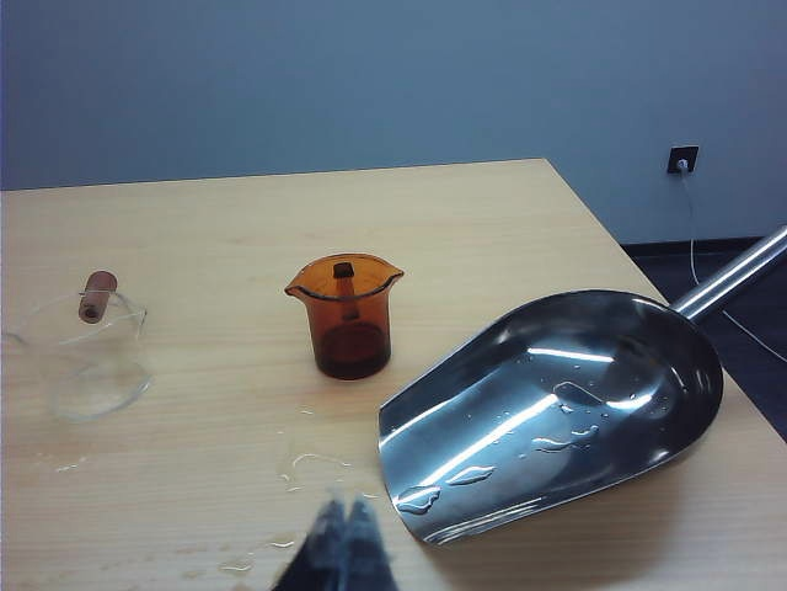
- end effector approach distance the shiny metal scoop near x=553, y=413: 16.3 cm
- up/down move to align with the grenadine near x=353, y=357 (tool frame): 13.0 cm down
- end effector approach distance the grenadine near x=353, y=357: 20.7 cm
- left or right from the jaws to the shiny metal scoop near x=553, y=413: Right
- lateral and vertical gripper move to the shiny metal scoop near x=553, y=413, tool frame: 8.8 cm right, 13.0 cm down
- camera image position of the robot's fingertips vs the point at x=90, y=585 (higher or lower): Higher
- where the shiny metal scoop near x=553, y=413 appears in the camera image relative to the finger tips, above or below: Above
